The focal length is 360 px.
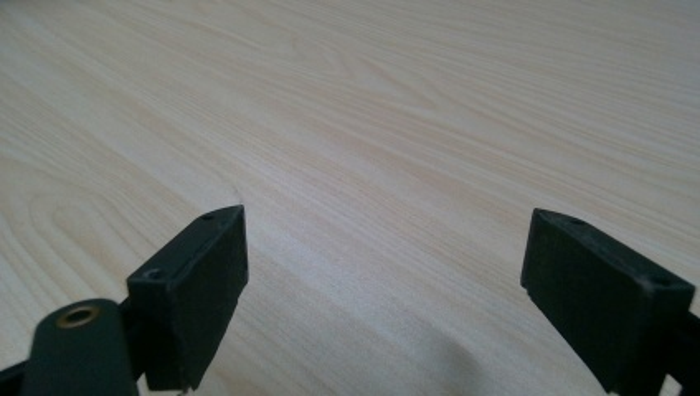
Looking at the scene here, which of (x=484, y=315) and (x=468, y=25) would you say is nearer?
(x=484, y=315)

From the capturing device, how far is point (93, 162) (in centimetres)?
16.7

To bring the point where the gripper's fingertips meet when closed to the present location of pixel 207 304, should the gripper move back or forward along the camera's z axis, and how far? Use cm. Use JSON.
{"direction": "back", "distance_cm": 3.9}

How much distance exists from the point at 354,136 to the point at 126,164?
0.110 meters

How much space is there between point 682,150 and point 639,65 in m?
0.098

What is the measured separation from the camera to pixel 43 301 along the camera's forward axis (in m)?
0.123

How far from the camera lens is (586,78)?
23.8cm

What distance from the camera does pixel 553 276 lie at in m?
0.085

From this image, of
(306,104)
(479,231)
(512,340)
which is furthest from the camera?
(306,104)

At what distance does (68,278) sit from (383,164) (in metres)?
0.135

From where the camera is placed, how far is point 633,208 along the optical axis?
163 millimetres

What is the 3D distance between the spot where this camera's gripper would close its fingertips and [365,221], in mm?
39

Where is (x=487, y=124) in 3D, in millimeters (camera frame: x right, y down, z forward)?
(78, -42, 200)

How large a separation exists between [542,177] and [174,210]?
6.72 inches

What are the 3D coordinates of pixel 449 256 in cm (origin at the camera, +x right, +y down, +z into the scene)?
(4.0, 2.3, 14.3)

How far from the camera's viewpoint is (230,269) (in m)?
0.086

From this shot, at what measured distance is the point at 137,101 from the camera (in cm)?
20.0

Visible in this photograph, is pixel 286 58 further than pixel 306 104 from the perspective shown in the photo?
Yes

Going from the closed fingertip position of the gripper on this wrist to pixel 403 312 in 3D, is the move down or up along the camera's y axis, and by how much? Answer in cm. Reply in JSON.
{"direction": "down", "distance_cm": 3.2}

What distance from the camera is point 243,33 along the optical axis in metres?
0.257

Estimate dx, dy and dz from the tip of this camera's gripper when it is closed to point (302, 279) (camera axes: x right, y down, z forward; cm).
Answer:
(-2.6, 2.2, 2.1)

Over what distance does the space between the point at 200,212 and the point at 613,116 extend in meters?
0.234

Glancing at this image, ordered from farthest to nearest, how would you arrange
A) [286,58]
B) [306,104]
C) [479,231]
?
[286,58], [306,104], [479,231]

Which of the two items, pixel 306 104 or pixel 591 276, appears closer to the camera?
pixel 591 276

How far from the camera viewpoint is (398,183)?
167mm

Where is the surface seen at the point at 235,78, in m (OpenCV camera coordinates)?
(-0.069, -0.074, 0.219)

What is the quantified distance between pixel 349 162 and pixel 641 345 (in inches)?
5.13
